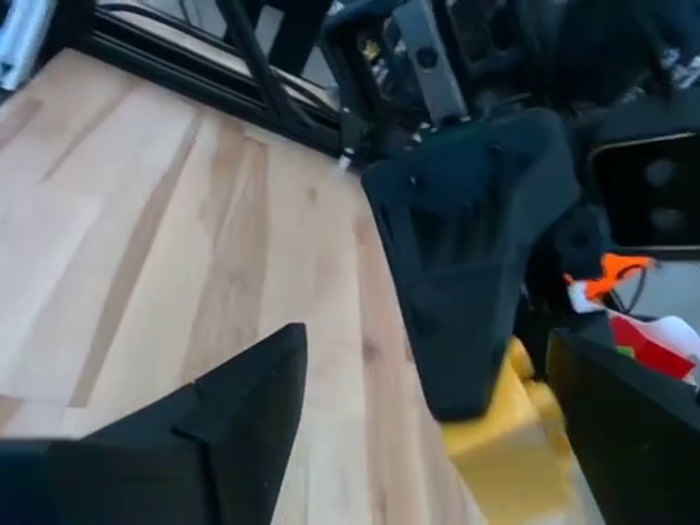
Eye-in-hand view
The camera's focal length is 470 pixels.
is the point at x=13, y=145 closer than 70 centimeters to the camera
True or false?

true

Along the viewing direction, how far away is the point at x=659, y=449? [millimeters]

66 millimeters

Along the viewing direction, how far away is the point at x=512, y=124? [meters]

0.12 meters

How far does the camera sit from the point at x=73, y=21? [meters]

0.48 meters

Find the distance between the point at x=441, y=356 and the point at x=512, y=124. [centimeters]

6 centimeters

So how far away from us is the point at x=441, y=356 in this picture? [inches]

4 inches

